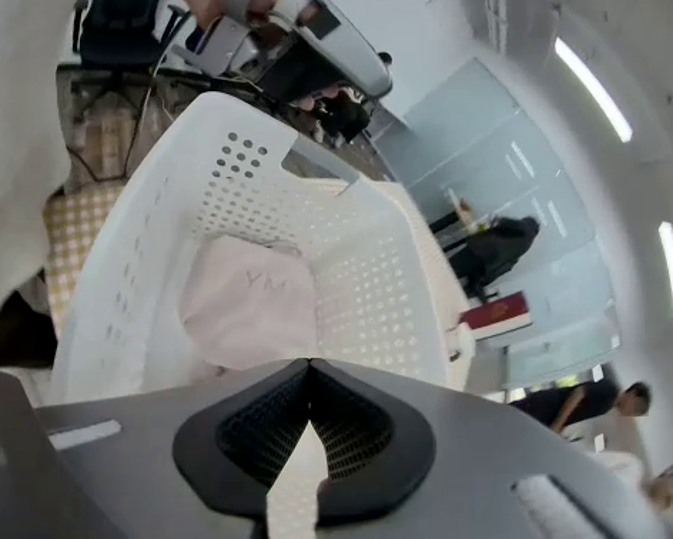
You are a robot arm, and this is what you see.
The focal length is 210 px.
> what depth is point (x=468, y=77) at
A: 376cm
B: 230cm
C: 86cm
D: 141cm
B: 230cm
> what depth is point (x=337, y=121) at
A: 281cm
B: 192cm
B: 192cm
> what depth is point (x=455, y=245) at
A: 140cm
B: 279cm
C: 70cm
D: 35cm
B: 279cm
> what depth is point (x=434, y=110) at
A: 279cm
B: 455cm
A: 279cm
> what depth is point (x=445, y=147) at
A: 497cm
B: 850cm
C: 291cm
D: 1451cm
C: 291cm
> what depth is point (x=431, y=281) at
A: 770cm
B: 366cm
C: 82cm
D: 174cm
C: 82cm
